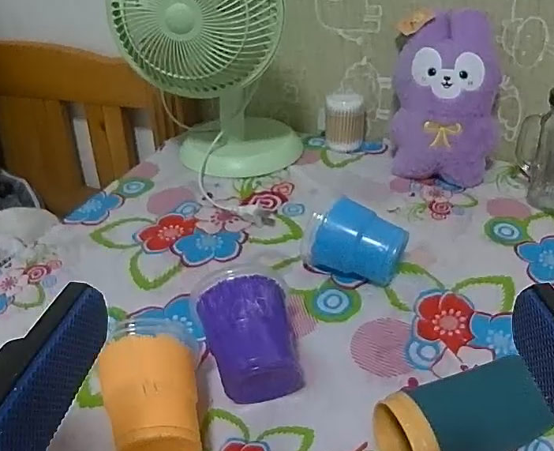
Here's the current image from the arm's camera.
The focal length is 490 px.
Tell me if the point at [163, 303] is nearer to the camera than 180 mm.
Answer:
no
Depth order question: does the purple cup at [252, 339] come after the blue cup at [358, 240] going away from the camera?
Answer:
no
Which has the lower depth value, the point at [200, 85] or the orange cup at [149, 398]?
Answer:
the orange cup at [149, 398]
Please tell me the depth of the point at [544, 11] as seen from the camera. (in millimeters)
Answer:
519 mm
